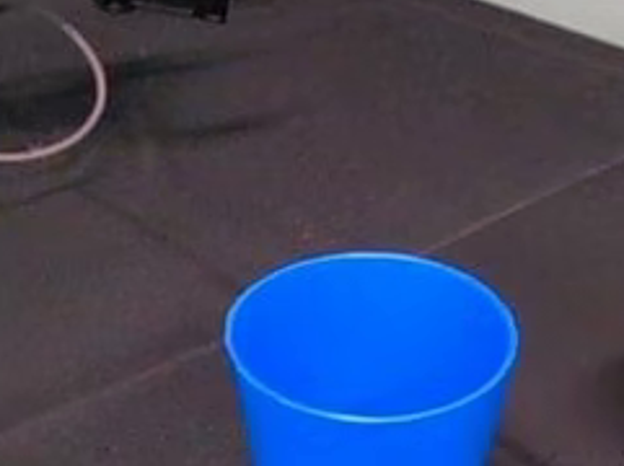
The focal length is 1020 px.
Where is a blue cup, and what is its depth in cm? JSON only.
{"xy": [374, 358], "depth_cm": 26.3}
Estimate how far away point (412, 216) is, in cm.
43.8
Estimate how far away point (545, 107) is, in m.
0.548
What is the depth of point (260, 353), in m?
0.236
